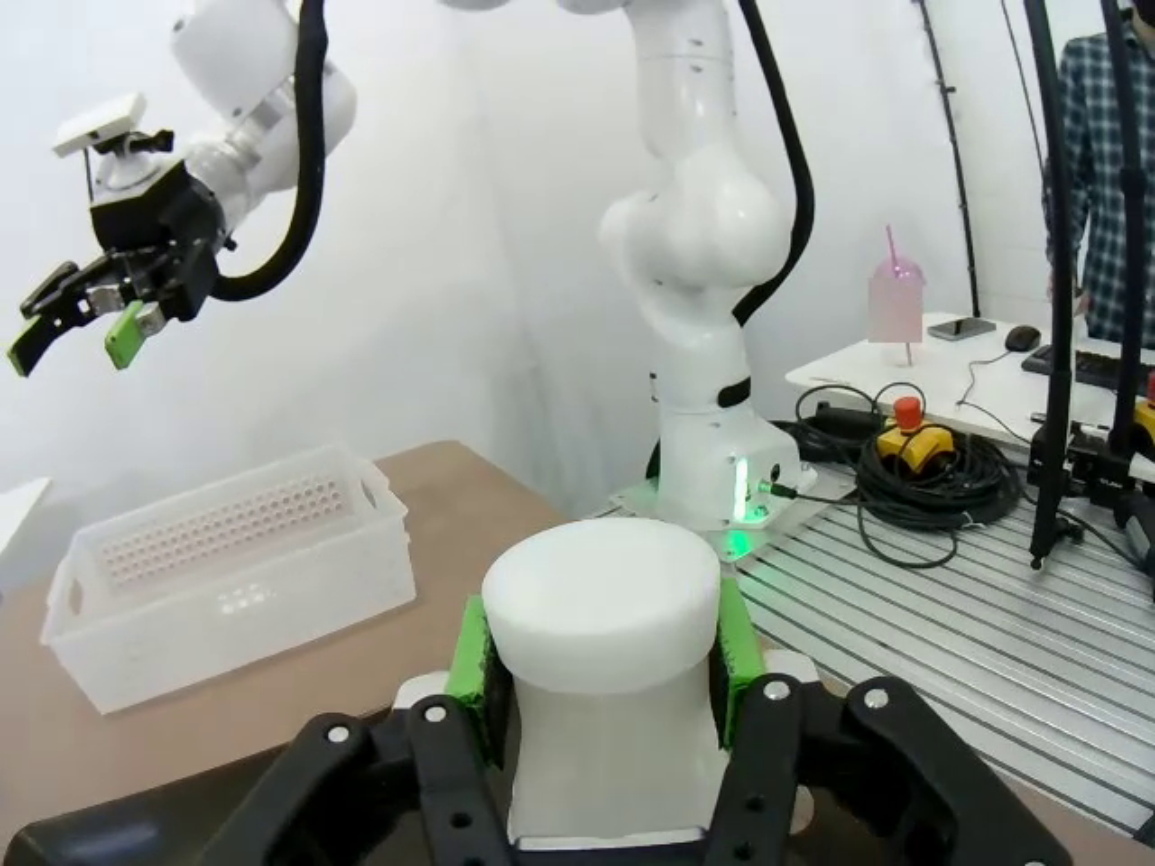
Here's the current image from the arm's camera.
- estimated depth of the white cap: 12.1 cm
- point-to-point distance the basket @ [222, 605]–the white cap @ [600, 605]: 36.2 cm
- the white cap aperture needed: 4.6 cm
